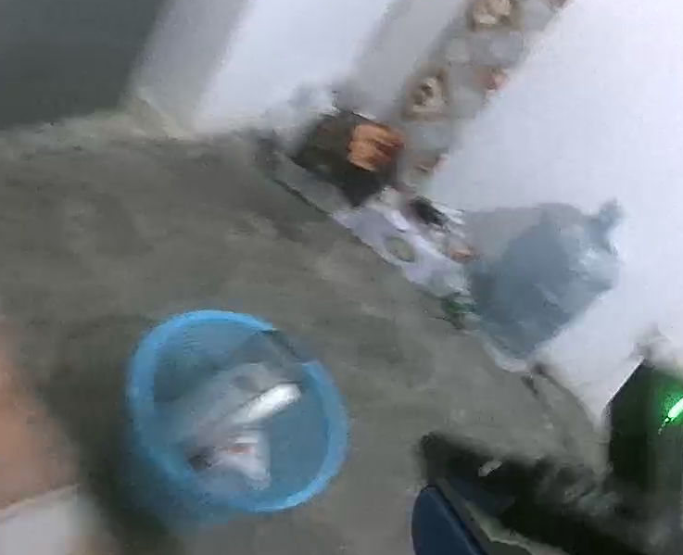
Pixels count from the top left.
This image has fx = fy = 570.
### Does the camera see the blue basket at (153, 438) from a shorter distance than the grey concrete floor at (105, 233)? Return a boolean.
True

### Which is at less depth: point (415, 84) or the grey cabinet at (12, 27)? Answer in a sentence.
Pretty sure it's the grey cabinet at (12, 27).

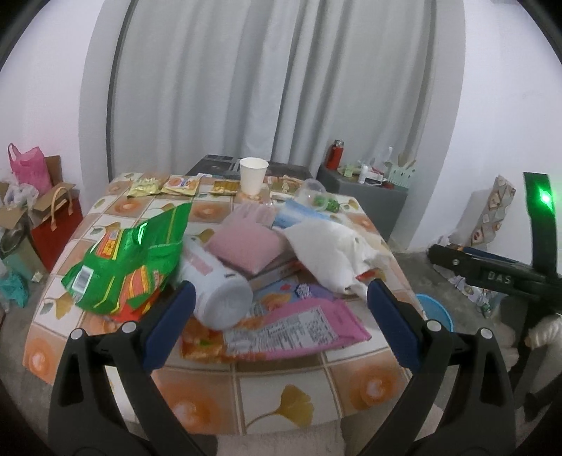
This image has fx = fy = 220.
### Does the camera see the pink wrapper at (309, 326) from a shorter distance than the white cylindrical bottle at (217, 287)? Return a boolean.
False

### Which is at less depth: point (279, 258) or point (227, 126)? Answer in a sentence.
Pretty sure it's point (279, 258).

